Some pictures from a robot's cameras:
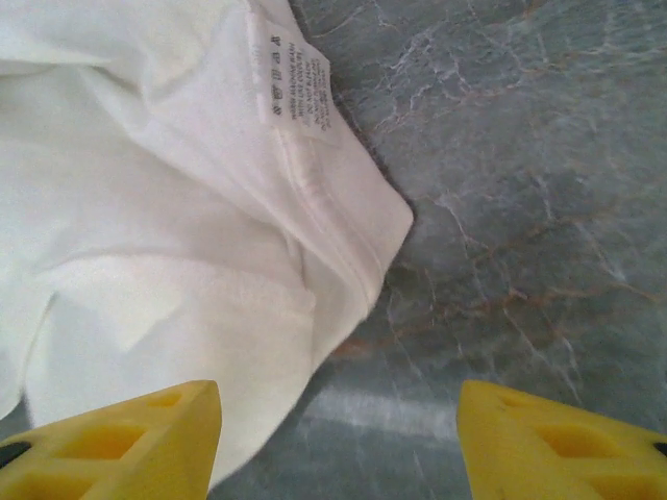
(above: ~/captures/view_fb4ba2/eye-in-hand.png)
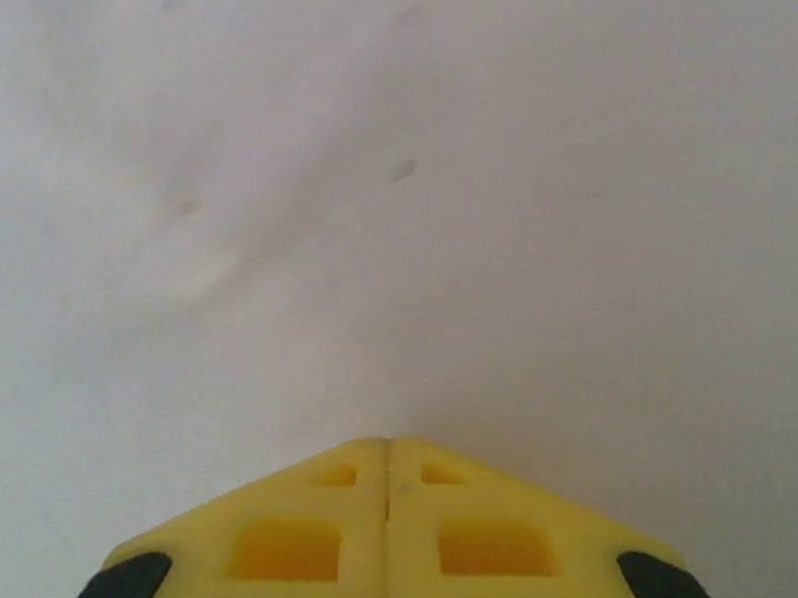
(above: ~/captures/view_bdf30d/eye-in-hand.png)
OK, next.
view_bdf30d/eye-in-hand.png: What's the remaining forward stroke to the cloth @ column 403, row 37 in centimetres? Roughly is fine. 4 centimetres
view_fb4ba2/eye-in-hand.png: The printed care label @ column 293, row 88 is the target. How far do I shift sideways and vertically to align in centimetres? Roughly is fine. left 1 centimetre / up 6 centimetres
